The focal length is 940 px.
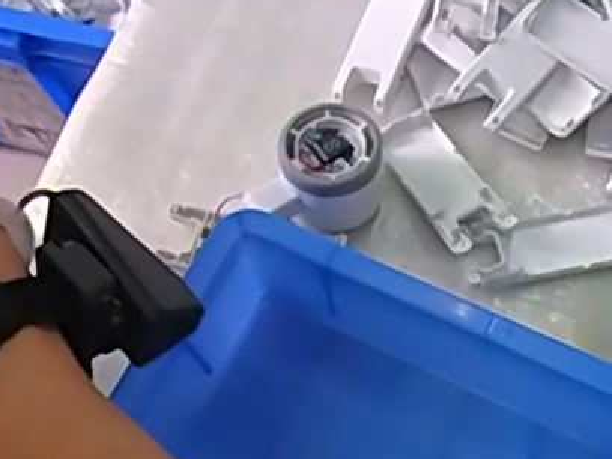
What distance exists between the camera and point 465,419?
1.587 feet

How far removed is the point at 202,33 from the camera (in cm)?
63.8

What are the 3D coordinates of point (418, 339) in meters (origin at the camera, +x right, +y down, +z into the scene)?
(0.057, 0.055, 0.472)

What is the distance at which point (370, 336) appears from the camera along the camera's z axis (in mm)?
500

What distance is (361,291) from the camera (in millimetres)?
456

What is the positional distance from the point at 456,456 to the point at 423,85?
0.236 meters

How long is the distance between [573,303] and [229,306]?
7.45 inches

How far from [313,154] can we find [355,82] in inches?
3.45

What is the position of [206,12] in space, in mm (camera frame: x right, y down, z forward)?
(-68, -149, 643)

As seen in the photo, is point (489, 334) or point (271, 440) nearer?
point (489, 334)

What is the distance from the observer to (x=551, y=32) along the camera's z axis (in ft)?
1.791

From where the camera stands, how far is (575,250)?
519 millimetres

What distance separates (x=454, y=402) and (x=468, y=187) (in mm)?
125

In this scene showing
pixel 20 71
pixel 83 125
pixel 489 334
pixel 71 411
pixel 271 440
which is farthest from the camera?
pixel 20 71

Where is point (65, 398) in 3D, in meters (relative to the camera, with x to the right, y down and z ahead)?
(-0.080, 0.056, 0.324)

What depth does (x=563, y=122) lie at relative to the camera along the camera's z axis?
1.770ft

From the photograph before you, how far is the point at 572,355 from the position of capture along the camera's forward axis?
42.3 centimetres

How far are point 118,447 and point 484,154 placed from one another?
0.324 meters

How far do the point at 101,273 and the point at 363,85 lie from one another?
274 millimetres

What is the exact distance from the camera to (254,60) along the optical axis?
2.043 ft

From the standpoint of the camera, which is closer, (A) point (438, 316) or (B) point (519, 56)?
(A) point (438, 316)

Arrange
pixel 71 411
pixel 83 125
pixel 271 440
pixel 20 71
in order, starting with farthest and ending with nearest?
pixel 20 71 → pixel 83 125 → pixel 271 440 → pixel 71 411

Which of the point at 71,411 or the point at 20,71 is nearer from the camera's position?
the point at 71,411
